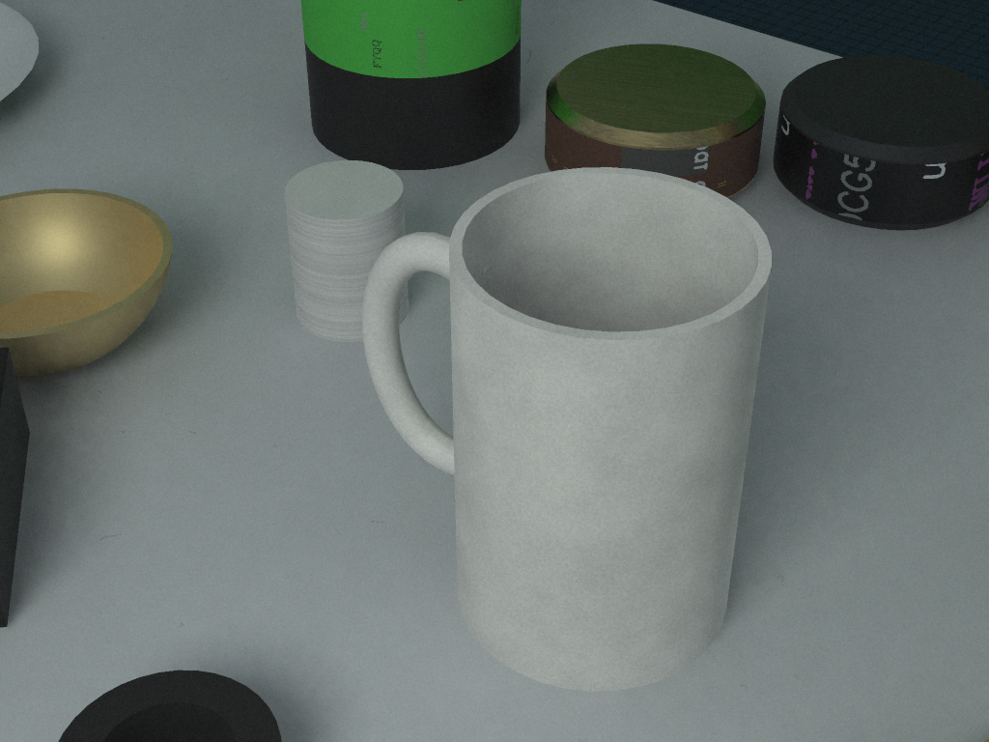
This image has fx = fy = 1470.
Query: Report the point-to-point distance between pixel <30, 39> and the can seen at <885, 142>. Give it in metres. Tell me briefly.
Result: About 0.370 metres apart.
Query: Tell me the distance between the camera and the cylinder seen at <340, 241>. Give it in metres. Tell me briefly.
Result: 0.470 metres.
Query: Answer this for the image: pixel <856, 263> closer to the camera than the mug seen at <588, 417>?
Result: No
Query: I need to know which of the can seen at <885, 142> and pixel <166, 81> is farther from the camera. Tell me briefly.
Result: Pixel <166, 81> lies farther out.
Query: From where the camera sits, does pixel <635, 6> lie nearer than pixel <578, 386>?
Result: No
